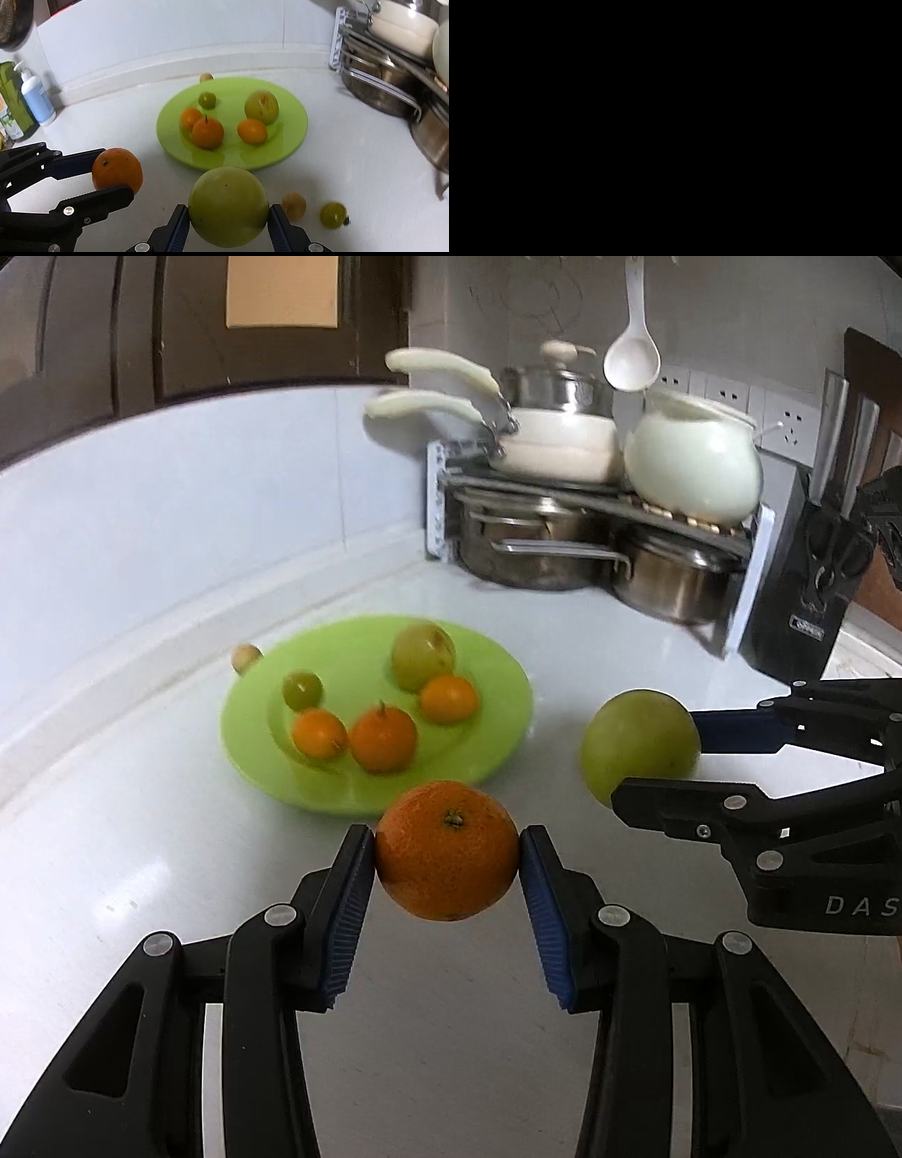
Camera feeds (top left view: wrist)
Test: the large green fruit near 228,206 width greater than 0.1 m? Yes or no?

No

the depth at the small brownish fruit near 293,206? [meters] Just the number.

0.180

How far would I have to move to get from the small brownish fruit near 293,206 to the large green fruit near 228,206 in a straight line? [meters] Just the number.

0.104

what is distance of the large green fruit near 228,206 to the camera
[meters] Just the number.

0.100

